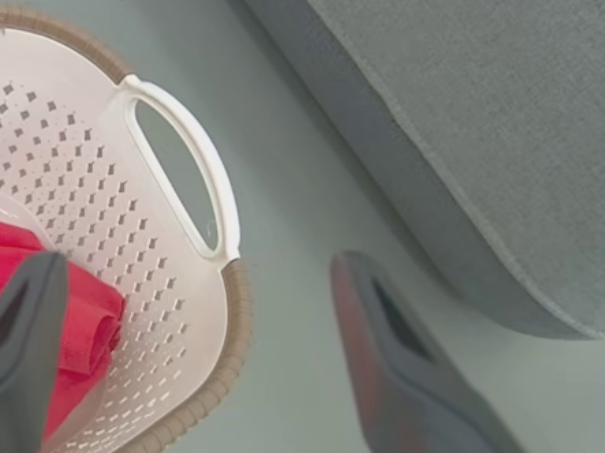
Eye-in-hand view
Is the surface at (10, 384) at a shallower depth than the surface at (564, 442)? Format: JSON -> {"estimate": true}
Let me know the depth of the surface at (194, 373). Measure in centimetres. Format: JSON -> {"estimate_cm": 30.4}
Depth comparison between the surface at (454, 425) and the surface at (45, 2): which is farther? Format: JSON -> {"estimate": "surface at (45, 2)"}
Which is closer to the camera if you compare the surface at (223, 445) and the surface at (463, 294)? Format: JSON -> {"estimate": "surface at (223, 445)"}
